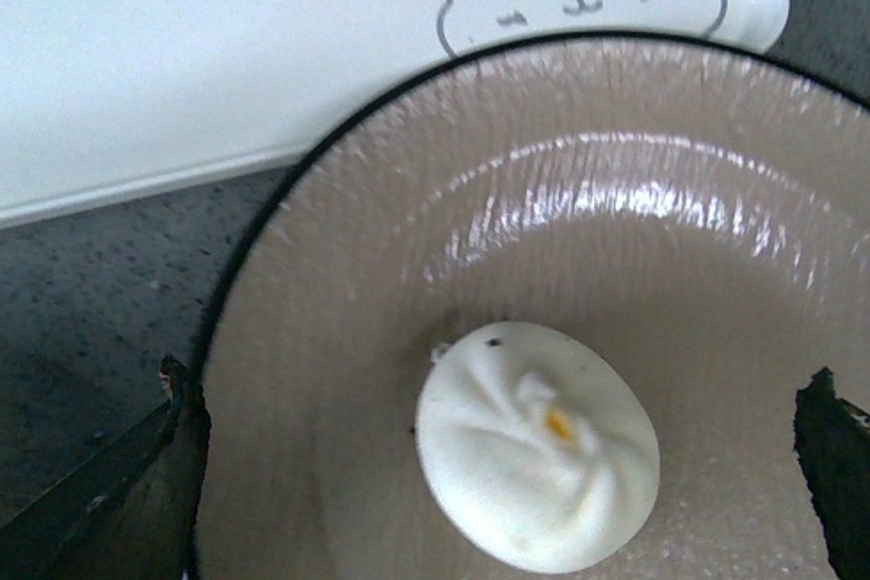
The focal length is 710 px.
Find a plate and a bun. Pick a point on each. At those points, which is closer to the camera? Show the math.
Plate: at (698, 182), depth ~ 19.5 cm
Bun: at (538, 445), depth ~ 15.6 cm
Depths: 15.6 < 19.5
Closer: bun
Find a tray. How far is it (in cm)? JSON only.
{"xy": [219, 24], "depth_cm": 25.2}
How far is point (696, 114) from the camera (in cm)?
19.1
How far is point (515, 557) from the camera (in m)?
0.15
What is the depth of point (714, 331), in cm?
19.0
